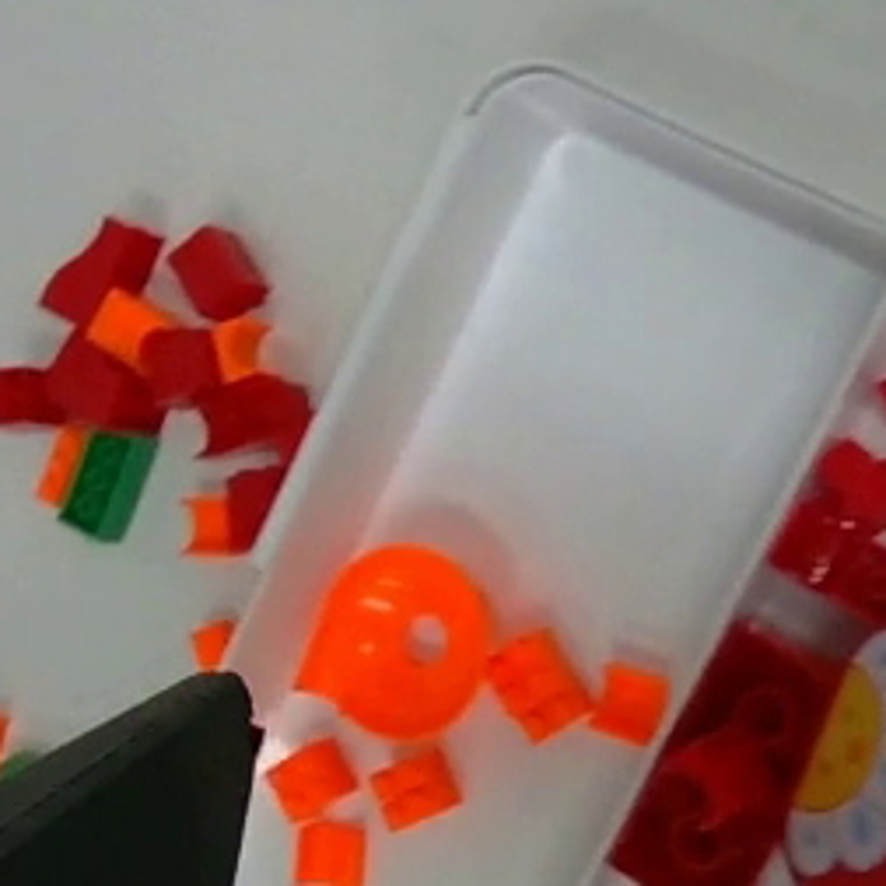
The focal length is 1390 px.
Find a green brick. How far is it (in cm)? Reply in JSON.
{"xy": [110, 474], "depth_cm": 37.5}
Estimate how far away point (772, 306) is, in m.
0.328
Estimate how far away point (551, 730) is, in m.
0.335
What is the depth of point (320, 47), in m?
0.370
